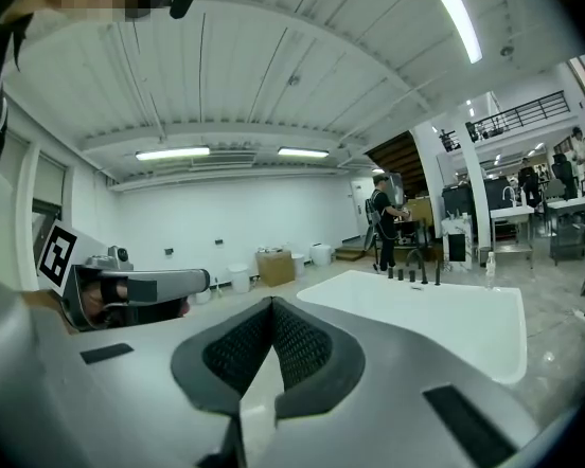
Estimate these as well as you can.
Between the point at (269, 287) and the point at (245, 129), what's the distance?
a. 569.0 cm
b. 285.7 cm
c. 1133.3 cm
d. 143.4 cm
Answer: b
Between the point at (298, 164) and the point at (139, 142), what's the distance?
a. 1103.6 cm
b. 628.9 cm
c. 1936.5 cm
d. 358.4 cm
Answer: d
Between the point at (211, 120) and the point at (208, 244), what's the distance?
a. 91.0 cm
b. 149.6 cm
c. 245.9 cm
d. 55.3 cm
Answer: c
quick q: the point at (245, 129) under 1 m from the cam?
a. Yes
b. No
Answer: b
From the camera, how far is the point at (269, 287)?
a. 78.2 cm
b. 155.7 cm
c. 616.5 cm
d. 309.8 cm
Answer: d
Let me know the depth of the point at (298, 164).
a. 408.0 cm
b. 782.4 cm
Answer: a
